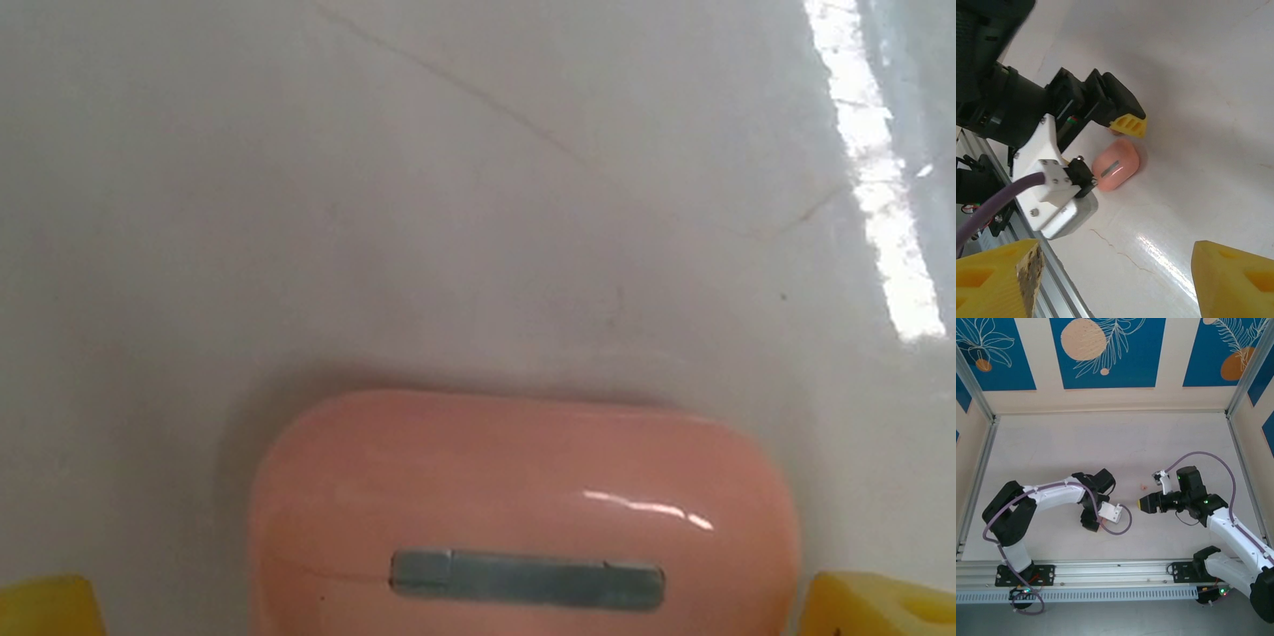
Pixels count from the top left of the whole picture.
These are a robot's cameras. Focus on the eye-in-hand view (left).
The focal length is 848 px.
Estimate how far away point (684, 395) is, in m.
0.100
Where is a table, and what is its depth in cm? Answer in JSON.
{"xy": [394, 48], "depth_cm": 9.0}
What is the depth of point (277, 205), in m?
0.095
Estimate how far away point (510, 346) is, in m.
0.099
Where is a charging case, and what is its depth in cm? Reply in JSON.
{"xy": [523, 572], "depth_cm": 8.5}
